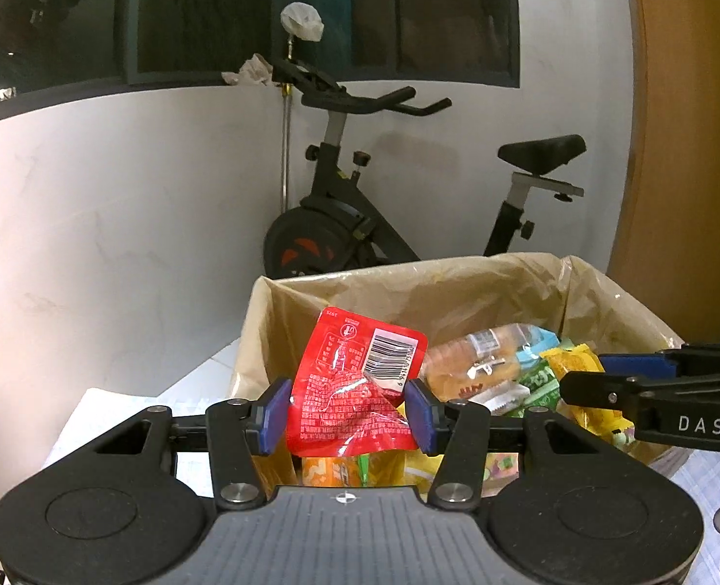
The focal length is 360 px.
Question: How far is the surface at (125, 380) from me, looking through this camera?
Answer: 93.9 cm

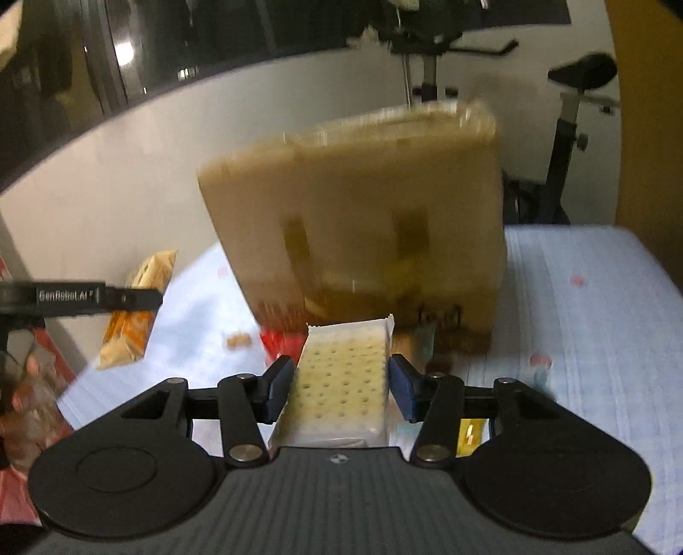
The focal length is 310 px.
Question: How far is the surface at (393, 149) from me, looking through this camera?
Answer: 21.3 cm

